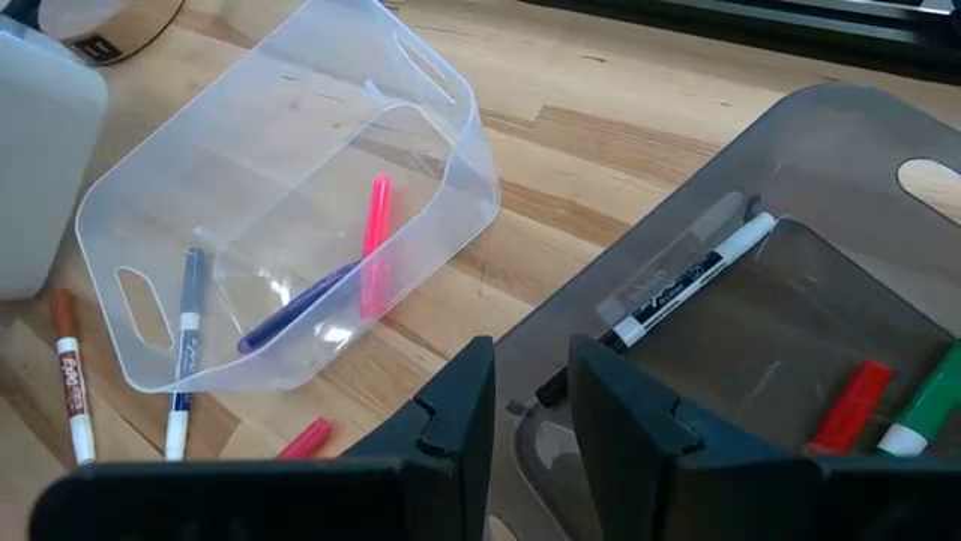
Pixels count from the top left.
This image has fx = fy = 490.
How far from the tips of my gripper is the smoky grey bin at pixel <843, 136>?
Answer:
15.2 centimeters
